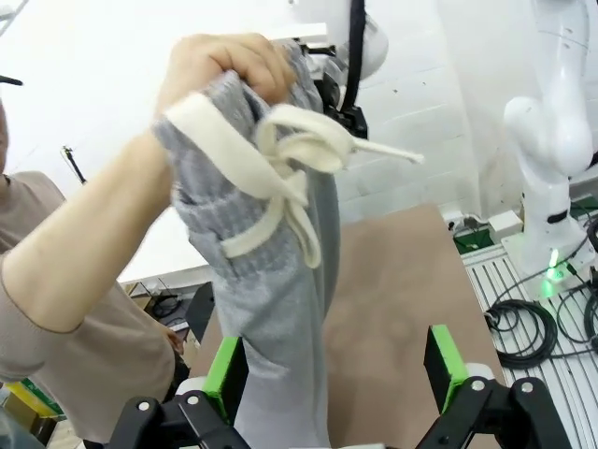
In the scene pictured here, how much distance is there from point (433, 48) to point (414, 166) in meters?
0.645

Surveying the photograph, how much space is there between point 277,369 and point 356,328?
484 mm

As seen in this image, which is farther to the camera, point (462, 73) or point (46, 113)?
point (46, 113)

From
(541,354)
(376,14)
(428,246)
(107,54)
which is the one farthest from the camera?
(107,54)

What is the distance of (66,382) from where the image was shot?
44.4cm

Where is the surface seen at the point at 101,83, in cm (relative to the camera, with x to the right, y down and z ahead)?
(-116.2, -85.8, 164.0)

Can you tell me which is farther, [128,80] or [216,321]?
[128,80]

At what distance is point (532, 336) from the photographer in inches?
21.86

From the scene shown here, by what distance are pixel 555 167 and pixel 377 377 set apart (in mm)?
502

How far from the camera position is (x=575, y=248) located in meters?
0.581

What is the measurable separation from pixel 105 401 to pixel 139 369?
103 millimetres

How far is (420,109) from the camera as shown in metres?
1.578

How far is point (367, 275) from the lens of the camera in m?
0.717

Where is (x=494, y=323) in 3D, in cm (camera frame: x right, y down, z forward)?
(42.0, 20.1, 61.5)

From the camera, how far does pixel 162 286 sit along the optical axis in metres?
2.298

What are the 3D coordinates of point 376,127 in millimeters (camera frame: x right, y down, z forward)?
(406, -519, 1658)

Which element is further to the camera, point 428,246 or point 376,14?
point 376,14

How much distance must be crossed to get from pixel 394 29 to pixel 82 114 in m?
1.870

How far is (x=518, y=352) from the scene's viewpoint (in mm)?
543

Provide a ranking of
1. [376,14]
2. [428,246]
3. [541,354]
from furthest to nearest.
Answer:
[376,14]
[428,246]
[541,354]

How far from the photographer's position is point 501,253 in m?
0.769

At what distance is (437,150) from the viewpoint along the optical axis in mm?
1671

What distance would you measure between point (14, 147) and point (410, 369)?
286.1 centimetres
